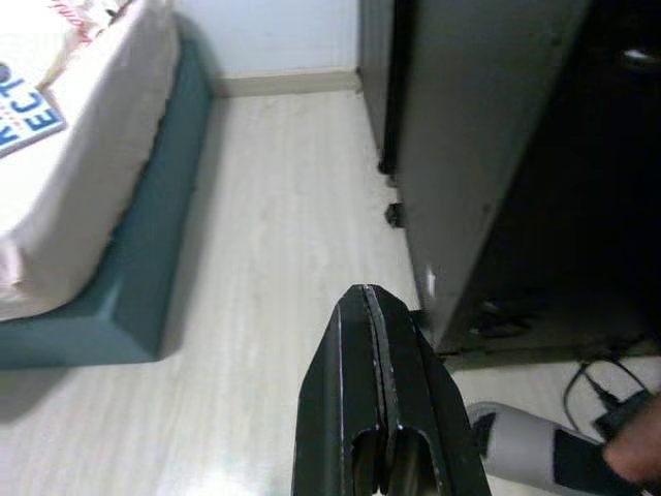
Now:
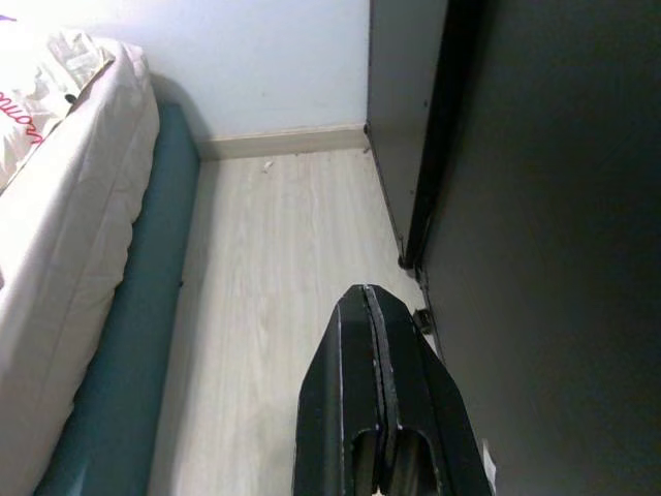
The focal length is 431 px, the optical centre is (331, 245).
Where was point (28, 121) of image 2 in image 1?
[80, 24]
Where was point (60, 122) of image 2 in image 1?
[103, 30]
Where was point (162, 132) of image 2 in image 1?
[182, 61]
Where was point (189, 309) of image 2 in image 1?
[200, 207]
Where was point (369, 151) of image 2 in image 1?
[360, 92]
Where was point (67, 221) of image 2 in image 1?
[110, 96]
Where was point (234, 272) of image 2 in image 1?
[239, 181]
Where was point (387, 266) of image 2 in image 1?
[369, 175]
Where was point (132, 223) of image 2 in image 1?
[157, 120]
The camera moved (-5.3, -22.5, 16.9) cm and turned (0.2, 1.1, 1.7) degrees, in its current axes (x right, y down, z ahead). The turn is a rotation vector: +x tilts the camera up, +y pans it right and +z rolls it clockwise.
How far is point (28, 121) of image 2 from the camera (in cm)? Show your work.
Match in image 1: (80, 24)
Lens distortion: small
Corrected for the turn = (80, 24) rotated by (-0.2, -1.1, -1.7) degrees = (63, 31)
Parallax in y = 31 - 121 = -90 px
Pixels from centre = 31 - 245 = -214 px
Depth = (focal length × move down - pixels from centre × move ahead) / parallax = (431 × (-22.5) - (-214) × 16.9) / (-90) = (-9697.5 - (-3616.6)) / (-90) = -6080.9 / (-90) = 67.6 cm
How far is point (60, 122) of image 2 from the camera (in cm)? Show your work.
Match in image 1: (103, 30)
Lens distortion: small
Corrected for the turn = (103, 30) rotated by (-0.2, -1.1, -1.7) degrees = (86, 37)
Parallax in y = 37 - 122 = -85 px
Pixels from centre = 37 - 245 = -208 px
Depth = (focal length × move down - pixels from centre × move ahead) / parallax = (431 × (-22.5) - (-208) × 16.9) / (-85) = (-9697.5 - (-3515.2)) / (-85) = -6182.3 / (-85) = 72.7 cm
